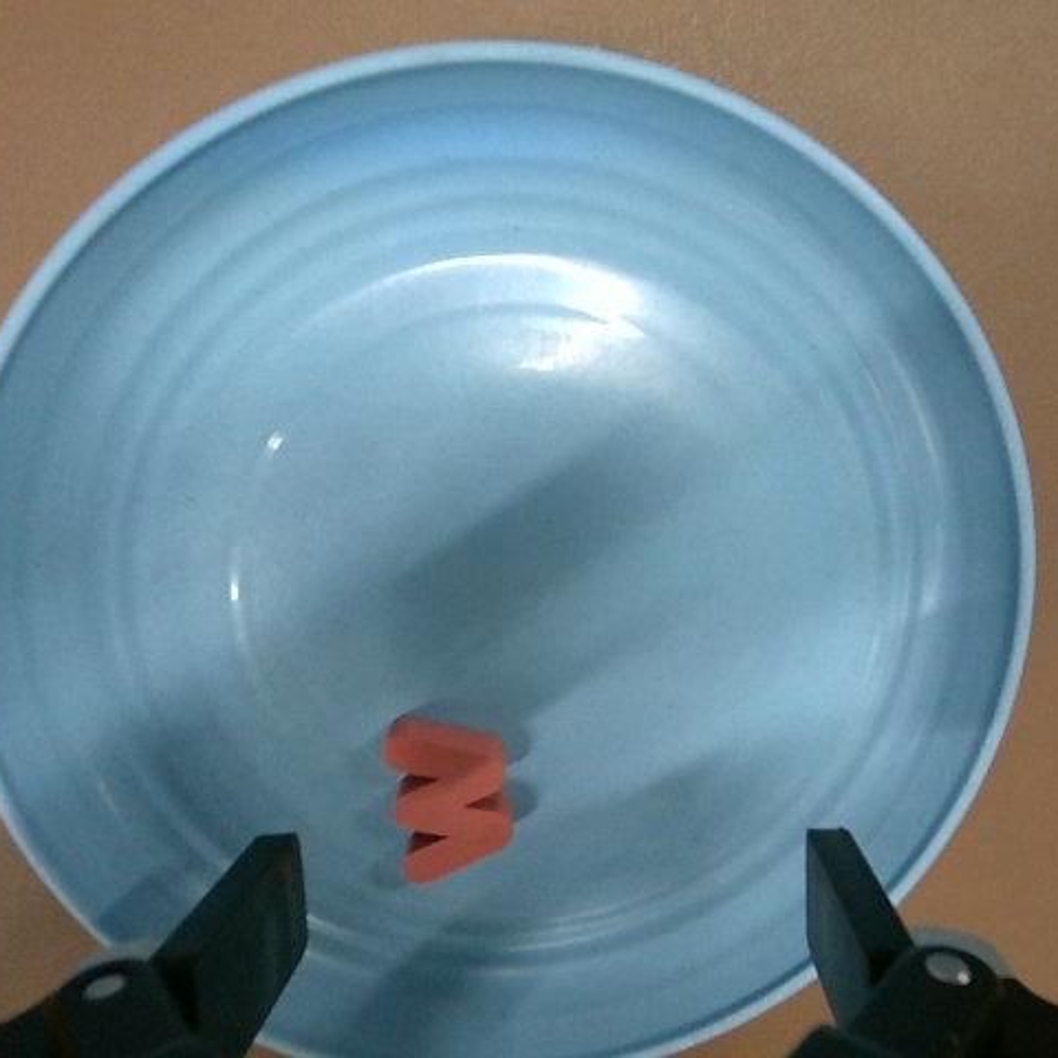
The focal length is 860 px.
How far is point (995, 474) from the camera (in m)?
0.164
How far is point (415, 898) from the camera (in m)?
0.185
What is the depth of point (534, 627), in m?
0.178
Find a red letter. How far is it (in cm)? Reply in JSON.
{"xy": [450, 799], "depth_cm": 17.7}
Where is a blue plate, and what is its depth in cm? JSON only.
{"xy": [565, 395], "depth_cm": 16.8}
